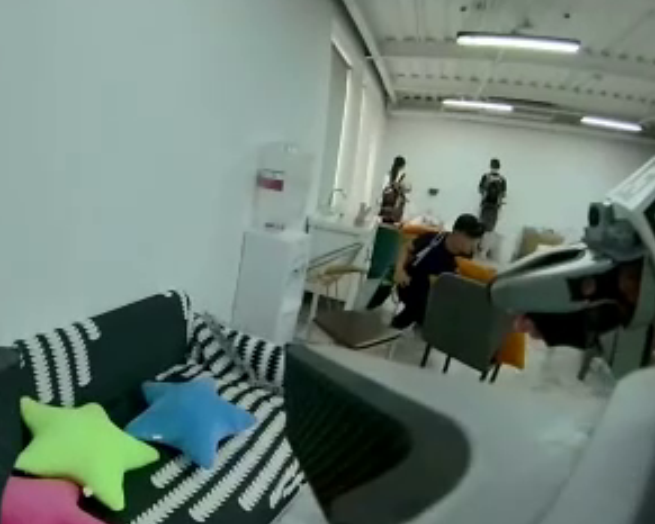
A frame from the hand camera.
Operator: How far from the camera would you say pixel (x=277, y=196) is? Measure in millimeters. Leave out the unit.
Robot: 1814
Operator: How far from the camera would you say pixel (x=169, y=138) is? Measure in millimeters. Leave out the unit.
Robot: 1085
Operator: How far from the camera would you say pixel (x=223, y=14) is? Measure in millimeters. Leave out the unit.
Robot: 1214
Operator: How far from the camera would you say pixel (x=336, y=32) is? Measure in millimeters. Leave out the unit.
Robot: 2965
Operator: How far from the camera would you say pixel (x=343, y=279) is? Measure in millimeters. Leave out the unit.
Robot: 2943
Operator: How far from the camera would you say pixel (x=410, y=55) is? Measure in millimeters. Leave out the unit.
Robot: 4148
